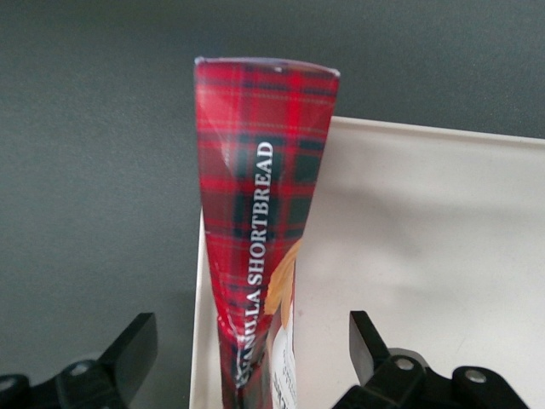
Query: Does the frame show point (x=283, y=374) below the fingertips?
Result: yes
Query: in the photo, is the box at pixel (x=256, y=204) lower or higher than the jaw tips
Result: higher
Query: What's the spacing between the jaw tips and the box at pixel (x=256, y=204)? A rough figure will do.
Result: 10 cm
